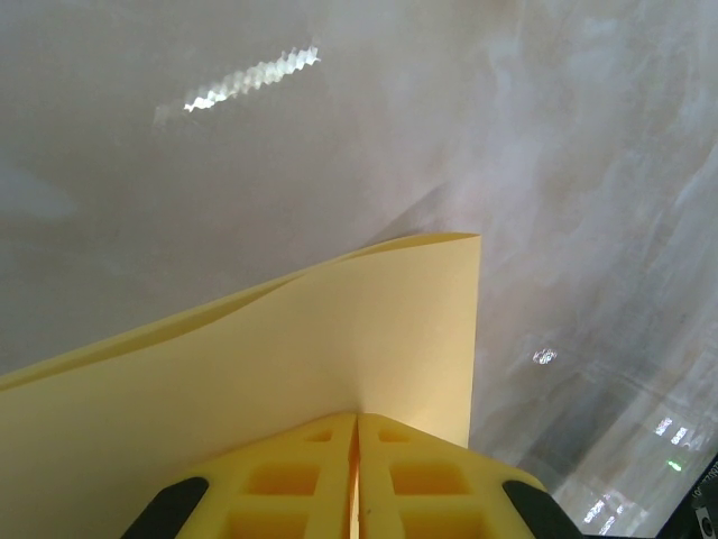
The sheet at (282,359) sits 8 centimeters from the camera.
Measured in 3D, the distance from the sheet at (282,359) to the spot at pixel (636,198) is 12 centimeters.
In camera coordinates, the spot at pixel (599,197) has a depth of 12 centimeters.
